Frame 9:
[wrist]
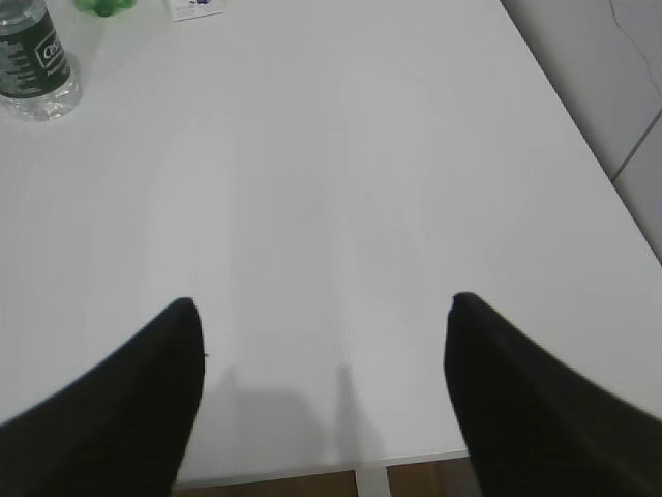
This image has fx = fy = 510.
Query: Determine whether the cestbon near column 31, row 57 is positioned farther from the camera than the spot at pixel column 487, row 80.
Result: No
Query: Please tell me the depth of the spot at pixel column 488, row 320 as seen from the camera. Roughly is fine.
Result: 103 millimeters
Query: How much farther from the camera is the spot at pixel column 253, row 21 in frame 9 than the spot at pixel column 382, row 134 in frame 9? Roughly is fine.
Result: 90 millimeters
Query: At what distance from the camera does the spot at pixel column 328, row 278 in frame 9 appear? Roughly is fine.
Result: 316 millimeters
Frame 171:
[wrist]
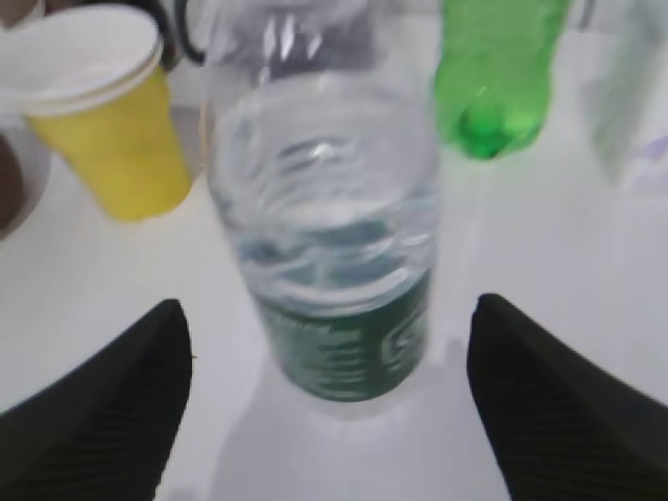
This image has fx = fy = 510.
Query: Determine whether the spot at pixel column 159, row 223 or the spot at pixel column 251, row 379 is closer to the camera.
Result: The spot at pixel column 251, row 379
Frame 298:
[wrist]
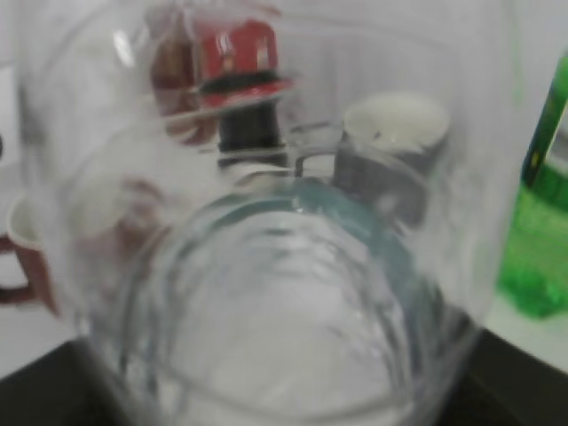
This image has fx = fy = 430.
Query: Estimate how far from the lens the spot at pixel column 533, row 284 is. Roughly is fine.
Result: 257 millimeters
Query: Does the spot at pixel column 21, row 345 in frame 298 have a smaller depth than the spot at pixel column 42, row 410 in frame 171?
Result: No
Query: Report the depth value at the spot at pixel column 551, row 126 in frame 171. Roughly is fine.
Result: 240 millimeters
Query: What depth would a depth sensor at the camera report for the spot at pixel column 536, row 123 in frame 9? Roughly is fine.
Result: 418 millimeters
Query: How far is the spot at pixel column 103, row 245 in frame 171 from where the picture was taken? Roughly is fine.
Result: 217 millimeters
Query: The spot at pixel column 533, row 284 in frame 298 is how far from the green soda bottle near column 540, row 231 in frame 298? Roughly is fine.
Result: 35 millimeters
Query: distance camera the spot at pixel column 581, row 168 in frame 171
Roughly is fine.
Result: 220 millimeters
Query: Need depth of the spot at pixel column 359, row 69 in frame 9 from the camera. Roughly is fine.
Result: 453 millimeters
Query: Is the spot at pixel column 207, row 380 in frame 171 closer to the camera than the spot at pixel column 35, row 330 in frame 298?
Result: Yes
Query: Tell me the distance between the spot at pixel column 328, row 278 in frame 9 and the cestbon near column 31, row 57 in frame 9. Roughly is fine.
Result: 251 millimeters
